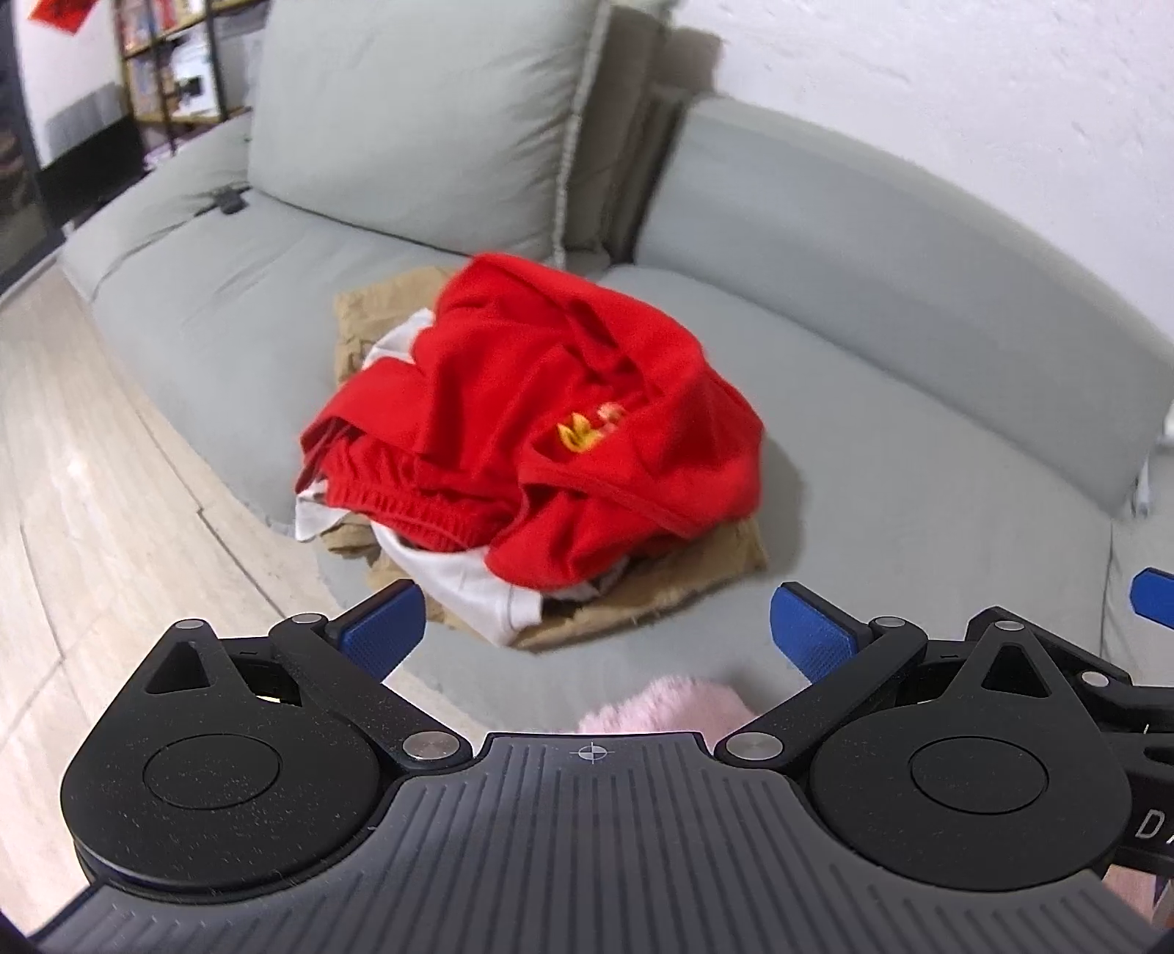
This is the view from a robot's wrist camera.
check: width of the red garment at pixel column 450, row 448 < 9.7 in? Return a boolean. true
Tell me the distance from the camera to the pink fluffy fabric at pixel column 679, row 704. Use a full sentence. The range from the camera to the pink fluffy fabric at pixel column 679, row 704 is 13.0 in.
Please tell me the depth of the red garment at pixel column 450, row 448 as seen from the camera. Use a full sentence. By my estimate, the red garment at pixel column 450, row 448 is 13.8 in from the camera.
